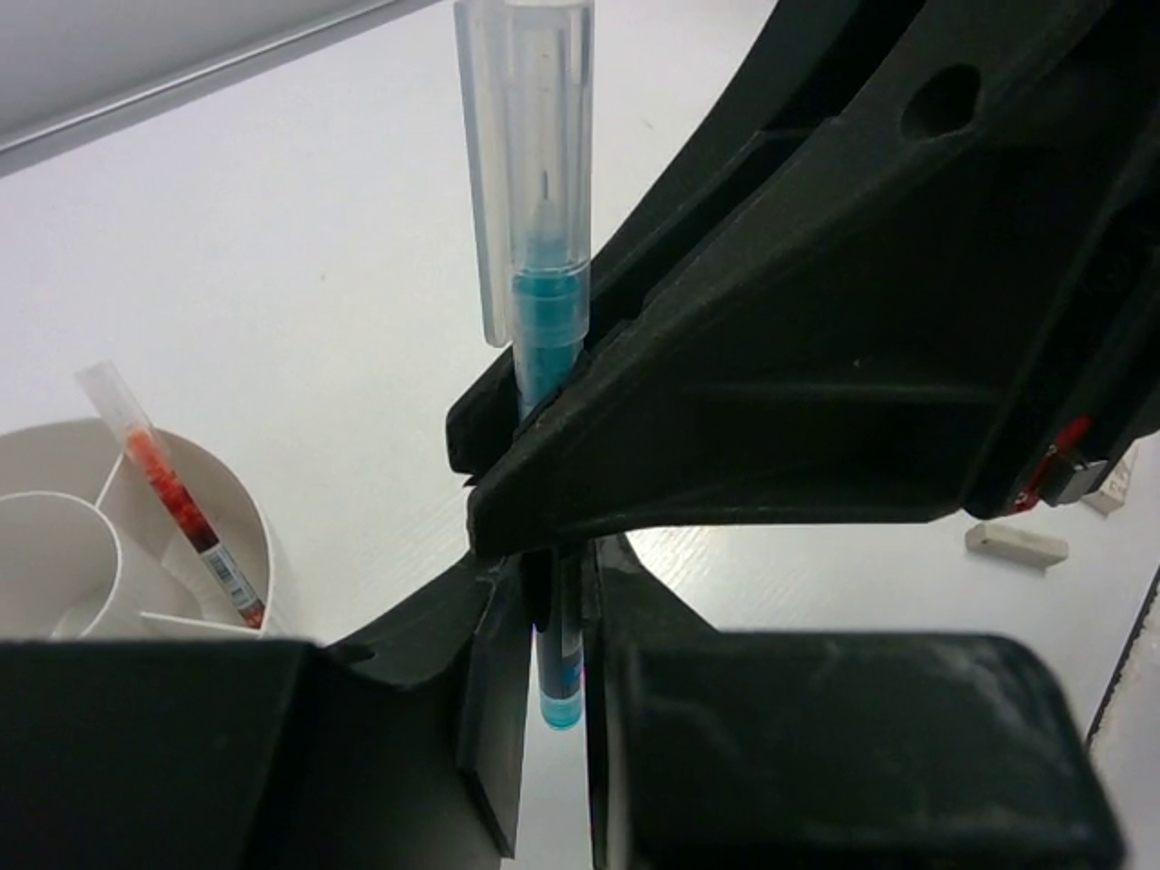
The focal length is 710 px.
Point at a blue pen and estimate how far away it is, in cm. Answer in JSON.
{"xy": [526, 49], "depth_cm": 7.4}
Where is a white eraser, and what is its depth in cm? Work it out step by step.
Location: (1041, 551)
Opposite edges: (968, 532), (1066, 558)
Apparent size = sqrt((1066 - 968)^2 + (558 - 532)^2) = 101 px
True size ≈ 5.8 cm
Distance = focal length * true size / apparent size = 710 * 5.8 / 101 = 40.8 cm
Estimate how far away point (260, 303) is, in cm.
42.7
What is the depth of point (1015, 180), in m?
0.088
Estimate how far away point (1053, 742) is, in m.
0.031
